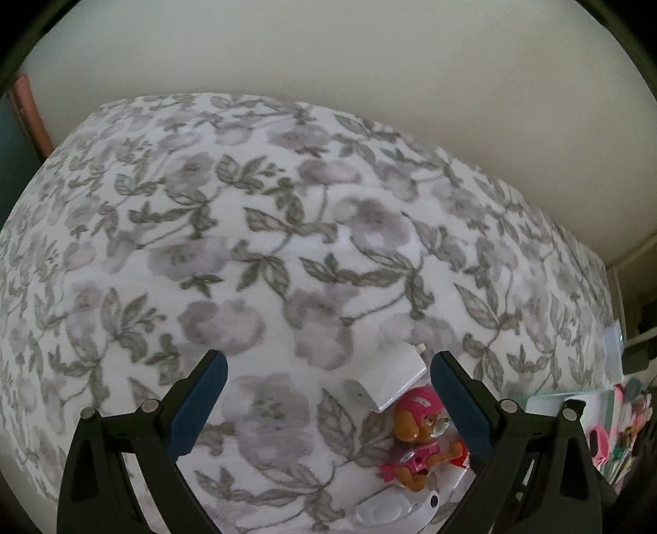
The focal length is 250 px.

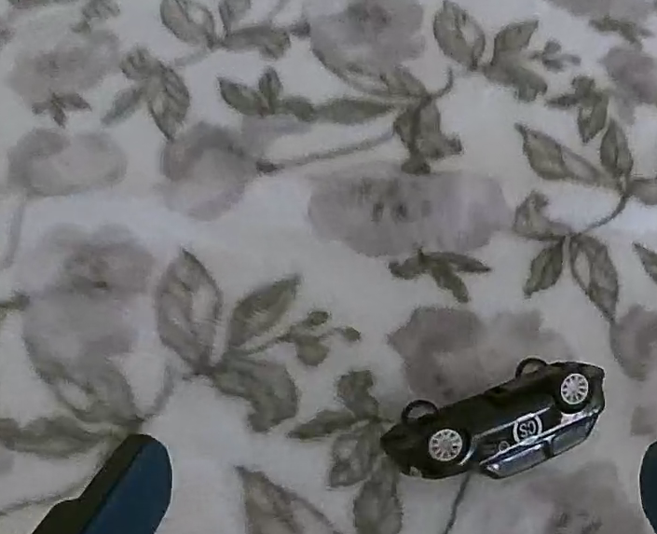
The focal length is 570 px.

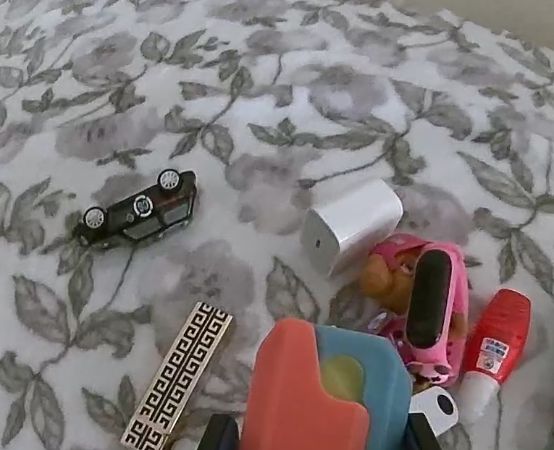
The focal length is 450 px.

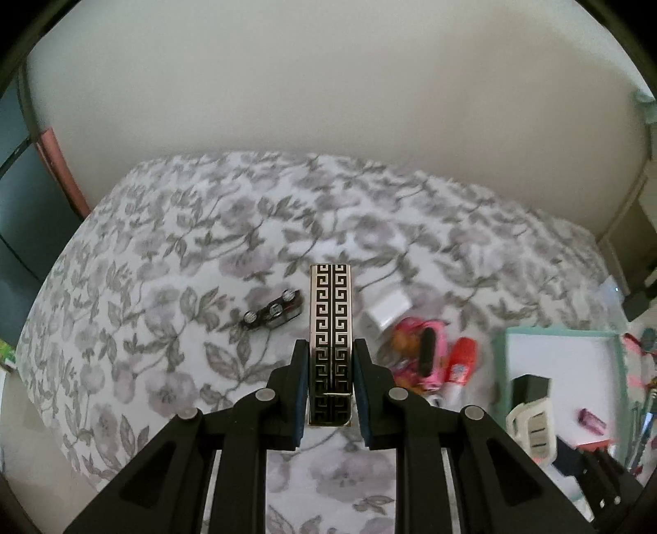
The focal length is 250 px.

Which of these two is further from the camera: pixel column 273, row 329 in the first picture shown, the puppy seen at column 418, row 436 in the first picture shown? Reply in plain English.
Between the puppy seen at column 418, row 436 in the first picture shown and pixel column 273, row 329 in the first picture shown, the one that lies farther from the camera is pixel column 273, row 329 in the first picture shown.
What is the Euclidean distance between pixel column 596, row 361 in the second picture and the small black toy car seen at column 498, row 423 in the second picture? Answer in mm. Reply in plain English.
Measured in 3D, the distance from pixel column 596, row 361 in the second picture to the small black toy car seen at column 498, row 423 in the second picture is 61 mm.
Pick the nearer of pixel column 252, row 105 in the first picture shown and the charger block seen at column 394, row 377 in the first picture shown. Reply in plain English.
Pixel column 252, row 105 in the first picture shown and the charger block seen at column 394, row 377 in the first picture shown differ in depth, and the closer of them is the charger block seen at column 394, row 377 in the first picture shown.
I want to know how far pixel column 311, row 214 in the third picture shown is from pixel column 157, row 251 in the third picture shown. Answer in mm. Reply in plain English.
Measured in 3D, the distance from pixel column 311, row 214 in the third picture shown to pixel column 157, row 251 in the third picture shown is 91 mm.
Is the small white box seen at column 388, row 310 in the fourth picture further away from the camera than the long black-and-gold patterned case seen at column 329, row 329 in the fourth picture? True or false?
True.
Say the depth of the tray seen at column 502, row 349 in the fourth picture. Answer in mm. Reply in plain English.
The tray seen at column 502, row 349 in the fourth picture has a depth from the camera of 214 mm.
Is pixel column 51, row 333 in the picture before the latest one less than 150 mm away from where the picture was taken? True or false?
False.
